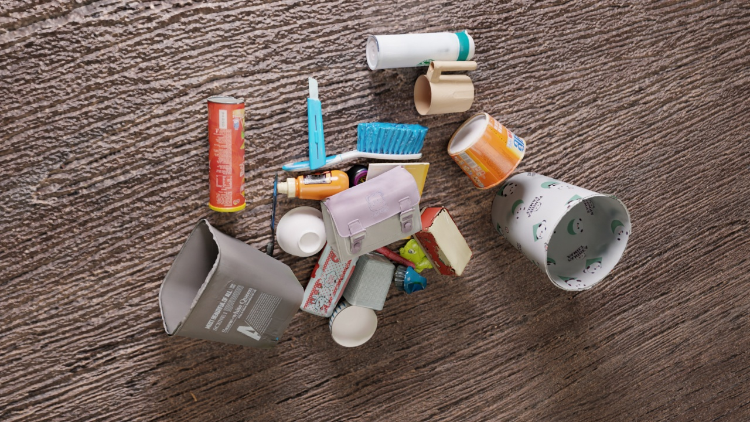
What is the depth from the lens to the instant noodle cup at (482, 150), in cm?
120.0
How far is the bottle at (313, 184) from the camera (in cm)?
113.2
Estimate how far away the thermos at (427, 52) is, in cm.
110.6
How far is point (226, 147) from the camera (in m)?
1.00
